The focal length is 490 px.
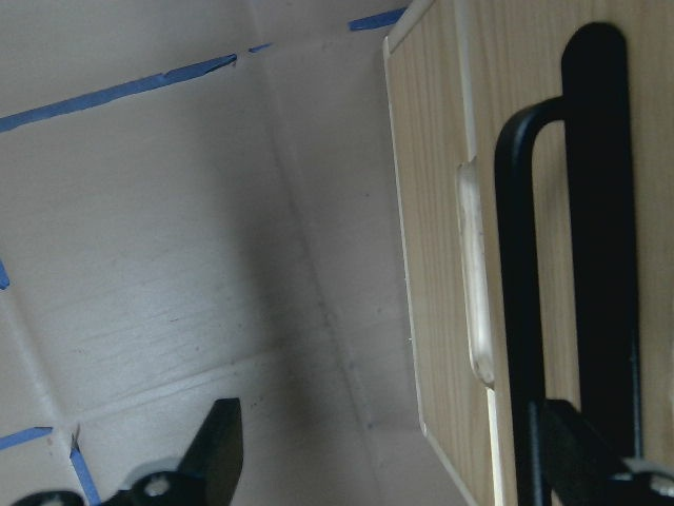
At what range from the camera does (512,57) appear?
20.7cm

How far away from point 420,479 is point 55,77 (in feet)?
1.49

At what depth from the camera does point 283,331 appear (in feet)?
1.36

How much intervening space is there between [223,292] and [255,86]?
0.548 feet

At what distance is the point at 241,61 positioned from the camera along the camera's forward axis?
381mm

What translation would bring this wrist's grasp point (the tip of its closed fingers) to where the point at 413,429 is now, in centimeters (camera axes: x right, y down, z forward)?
(5.4, 10.1, 28.3)

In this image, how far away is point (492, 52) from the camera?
224mm

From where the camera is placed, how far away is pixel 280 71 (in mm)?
386

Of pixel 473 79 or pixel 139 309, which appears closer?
pixel 473 79

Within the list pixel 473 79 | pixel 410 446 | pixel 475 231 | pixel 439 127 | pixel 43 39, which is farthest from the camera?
pixel 410 446

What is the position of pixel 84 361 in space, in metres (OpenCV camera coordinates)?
(-0.207, 0.086, 0.397)

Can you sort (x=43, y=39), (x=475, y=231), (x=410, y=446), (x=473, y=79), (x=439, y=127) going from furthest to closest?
(x=410, y=446) → (x=43, y=39) → (x=439, y=127) → (x=475, y=231) → (x=473, y=79)

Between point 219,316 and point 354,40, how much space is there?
24.9 centimetres

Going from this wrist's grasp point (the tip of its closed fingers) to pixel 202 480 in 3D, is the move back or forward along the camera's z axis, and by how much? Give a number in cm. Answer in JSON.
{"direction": "back", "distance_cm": 5.0}

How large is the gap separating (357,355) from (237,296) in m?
0.12

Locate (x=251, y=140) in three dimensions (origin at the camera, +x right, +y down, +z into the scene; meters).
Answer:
(-0.071, -0.091, 0.390)

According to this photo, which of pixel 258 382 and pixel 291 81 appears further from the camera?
pixel 258 382

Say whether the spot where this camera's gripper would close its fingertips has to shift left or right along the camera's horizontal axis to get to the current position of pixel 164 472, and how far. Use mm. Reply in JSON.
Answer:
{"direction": "left", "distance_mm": 51}

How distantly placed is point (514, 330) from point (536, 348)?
0.034 ft

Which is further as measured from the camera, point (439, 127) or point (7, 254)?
point (7, 254)

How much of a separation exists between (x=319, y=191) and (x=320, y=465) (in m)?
0.24

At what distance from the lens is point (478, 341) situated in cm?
27.8

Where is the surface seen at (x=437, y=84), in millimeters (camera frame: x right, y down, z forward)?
(59, -102, 293)

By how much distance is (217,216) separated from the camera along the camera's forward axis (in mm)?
394

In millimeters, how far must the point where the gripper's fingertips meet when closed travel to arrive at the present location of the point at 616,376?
83

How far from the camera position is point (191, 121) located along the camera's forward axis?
0.38m

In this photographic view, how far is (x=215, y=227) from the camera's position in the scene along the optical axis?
0.40 m
